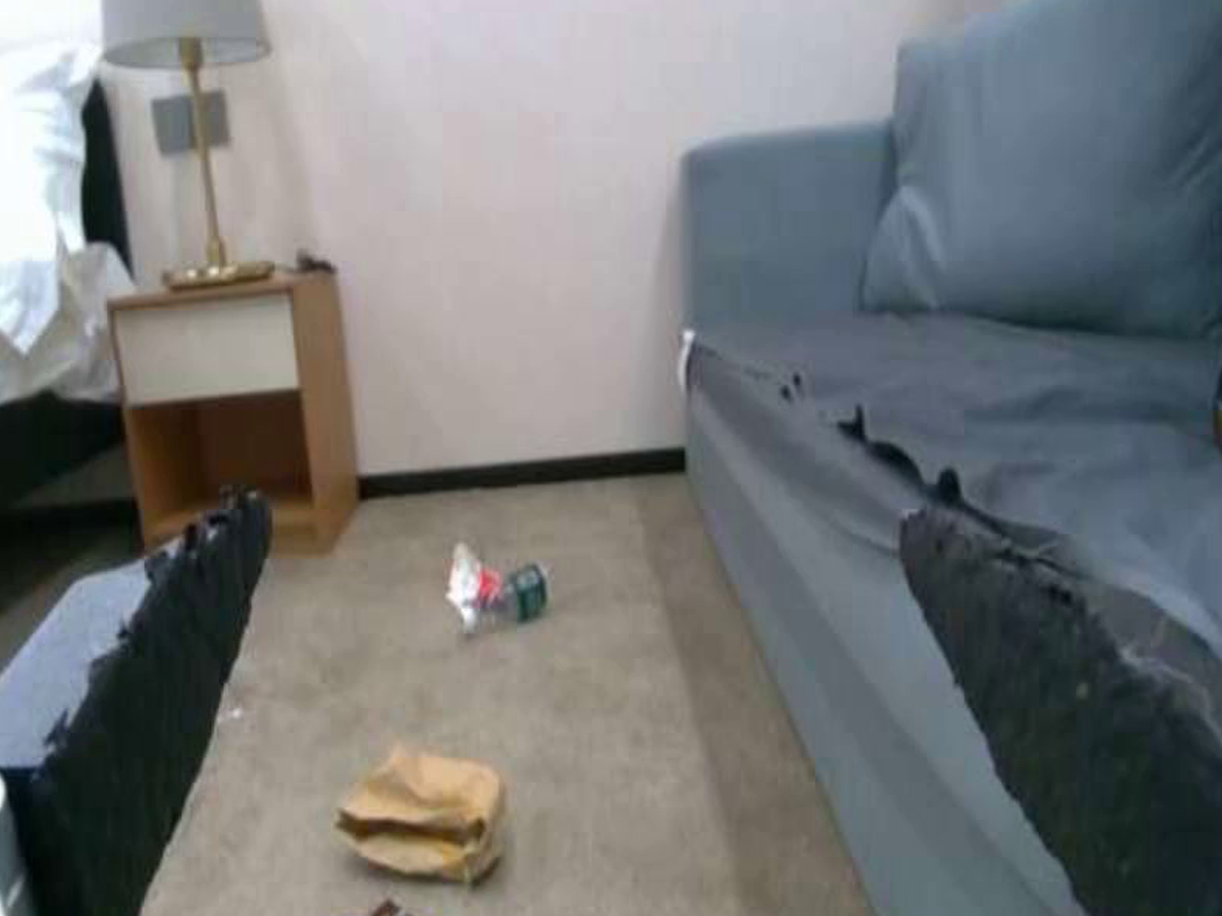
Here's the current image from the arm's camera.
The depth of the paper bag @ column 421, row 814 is 80.7 centimetres.
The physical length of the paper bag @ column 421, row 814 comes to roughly 17.3 centimetres.
